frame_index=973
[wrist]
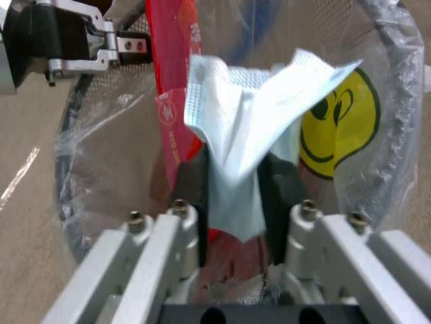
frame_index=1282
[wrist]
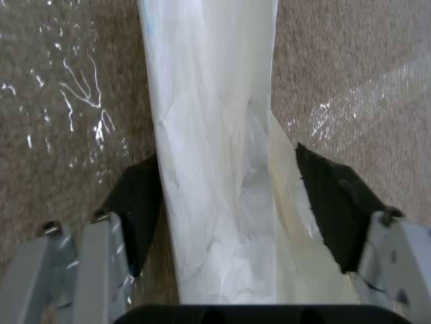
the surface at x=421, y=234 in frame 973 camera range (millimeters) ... 533
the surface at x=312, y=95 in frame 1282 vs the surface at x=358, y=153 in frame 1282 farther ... surface at x=358, y=153 in frame 1282
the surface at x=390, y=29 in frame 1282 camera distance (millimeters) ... 234
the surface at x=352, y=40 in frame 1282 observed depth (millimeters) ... 206
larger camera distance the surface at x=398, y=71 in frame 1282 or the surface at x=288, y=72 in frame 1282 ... surface at x=398, y=71 in frame 1282
